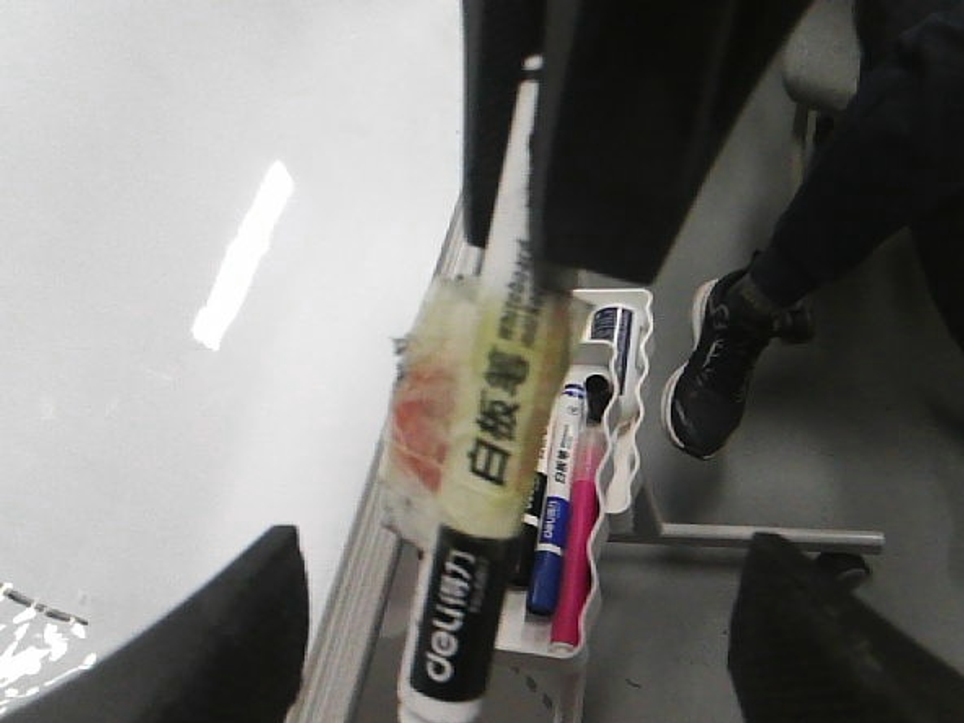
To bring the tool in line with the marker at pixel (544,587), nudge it right.
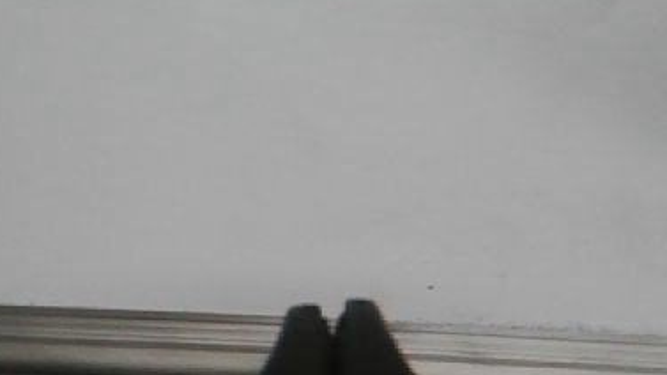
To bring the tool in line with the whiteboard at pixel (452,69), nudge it right.
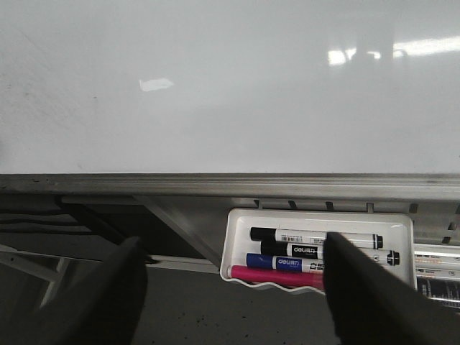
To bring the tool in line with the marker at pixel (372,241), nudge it right.
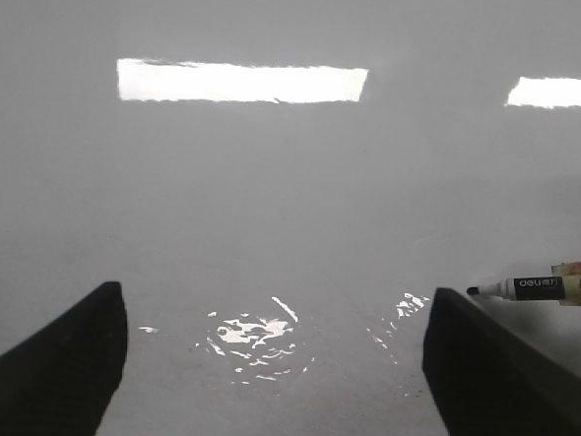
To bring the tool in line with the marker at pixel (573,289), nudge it right.
